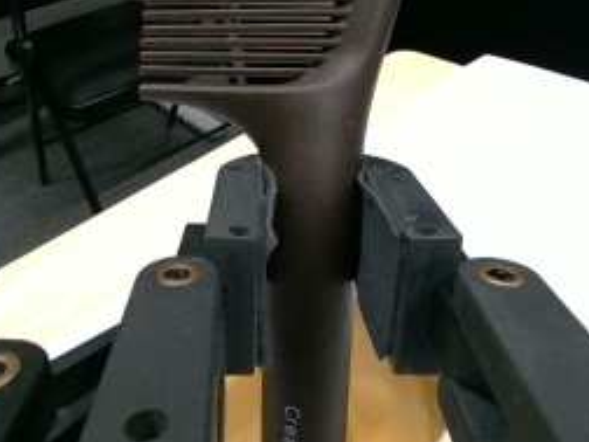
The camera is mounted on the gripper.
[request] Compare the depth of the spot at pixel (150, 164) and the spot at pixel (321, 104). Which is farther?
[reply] The spot at pixel (150, 164).
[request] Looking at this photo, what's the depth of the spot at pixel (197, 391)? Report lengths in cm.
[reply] Approx. 5.3 centimetres.
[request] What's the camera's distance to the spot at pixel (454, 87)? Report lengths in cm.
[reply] Approx. 46.4 centimetres.
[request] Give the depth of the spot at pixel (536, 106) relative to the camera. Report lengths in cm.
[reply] Approx. 43.9 centimetres.
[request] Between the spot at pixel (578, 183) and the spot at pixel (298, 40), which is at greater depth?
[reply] The spot at pixel (578, 183).
